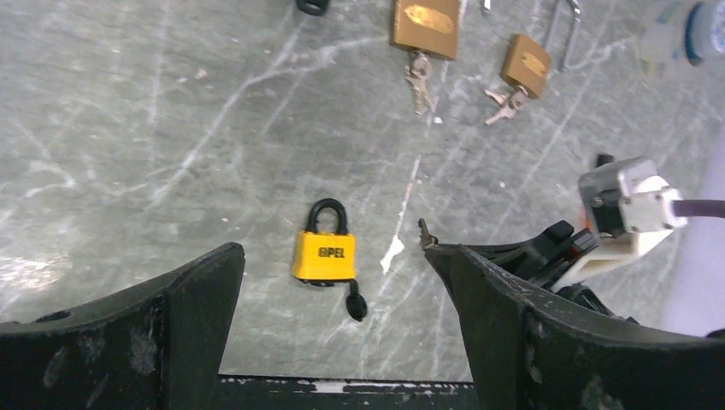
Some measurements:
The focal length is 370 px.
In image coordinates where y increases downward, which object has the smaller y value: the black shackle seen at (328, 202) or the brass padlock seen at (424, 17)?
The brass padlock.

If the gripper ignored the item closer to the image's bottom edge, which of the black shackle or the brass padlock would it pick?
The brass padlock.

